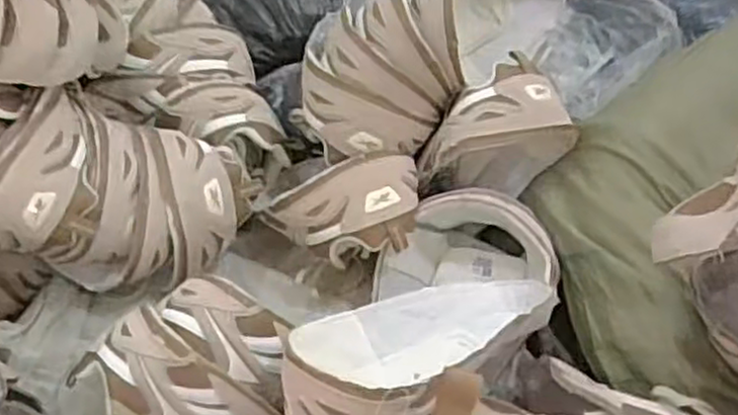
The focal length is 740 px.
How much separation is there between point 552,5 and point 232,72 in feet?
1.287

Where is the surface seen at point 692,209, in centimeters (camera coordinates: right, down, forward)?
(24.4, 0.1, 56.3)

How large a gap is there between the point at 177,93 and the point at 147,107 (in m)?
0.048

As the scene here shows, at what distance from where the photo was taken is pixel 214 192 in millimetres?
756

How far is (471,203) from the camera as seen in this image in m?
0.744

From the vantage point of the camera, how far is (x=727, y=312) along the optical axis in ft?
2.059

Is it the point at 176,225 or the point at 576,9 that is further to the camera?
the point at 576,9

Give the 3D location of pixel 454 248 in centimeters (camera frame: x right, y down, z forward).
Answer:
(9.1, 4.4, 79.7)

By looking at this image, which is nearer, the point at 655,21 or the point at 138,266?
the point at 138,266

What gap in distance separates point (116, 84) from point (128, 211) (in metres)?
0.171

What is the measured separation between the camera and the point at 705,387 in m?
0.602

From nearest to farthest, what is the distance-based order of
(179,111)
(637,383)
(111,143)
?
(637,383), (111,143), (179,111)

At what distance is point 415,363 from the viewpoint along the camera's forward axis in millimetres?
675

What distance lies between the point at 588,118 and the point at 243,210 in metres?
0.390

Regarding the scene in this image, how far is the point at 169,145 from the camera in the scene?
75.5 cm

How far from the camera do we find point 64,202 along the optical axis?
2.253 ft

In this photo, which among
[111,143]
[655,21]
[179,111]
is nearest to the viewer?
[111,143]

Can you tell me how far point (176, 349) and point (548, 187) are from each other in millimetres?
420

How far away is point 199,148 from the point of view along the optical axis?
772 mm

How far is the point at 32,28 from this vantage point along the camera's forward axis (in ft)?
2.026

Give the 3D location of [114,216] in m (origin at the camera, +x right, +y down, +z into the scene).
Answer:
(-0.252, 0.009, 0.723)

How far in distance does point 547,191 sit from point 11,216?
20.99 inches

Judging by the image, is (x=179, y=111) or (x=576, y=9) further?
(x=576, y=9)
